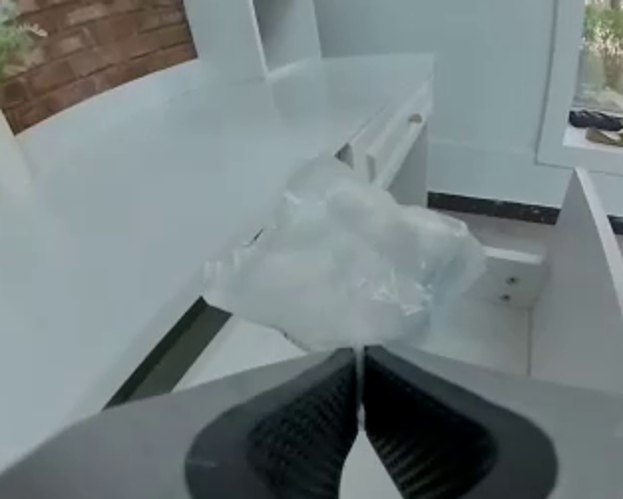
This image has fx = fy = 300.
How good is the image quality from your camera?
The image is evenly lit but somewhat soft and blurry, with little fine detail.
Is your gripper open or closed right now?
My gripper is closed, or very nearly so, with its fingertips together.
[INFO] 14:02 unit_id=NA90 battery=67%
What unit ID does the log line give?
NA90
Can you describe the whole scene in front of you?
I'm looking down at a white work surface with an open white drawer beside it, and a crumpled clear plastic bag is in front of my black fingertips. Behind them are a pale wall, part of a brick wall, some greenery at the left and a window at the right.
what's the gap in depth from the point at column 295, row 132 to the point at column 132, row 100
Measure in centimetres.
roughly 26.0 cm
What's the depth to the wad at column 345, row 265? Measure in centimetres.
roughly 12.9 cm
